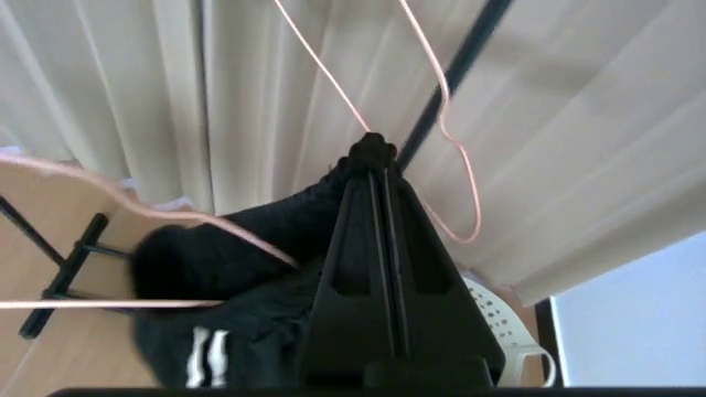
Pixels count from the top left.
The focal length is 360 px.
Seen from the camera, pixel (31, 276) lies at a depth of 99 cm.
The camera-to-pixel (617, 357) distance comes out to 95 cm.
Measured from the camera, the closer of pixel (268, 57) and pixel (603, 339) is pixel (268, 57).
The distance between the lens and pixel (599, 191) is 84 cm.
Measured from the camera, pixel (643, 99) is 64 cm away.
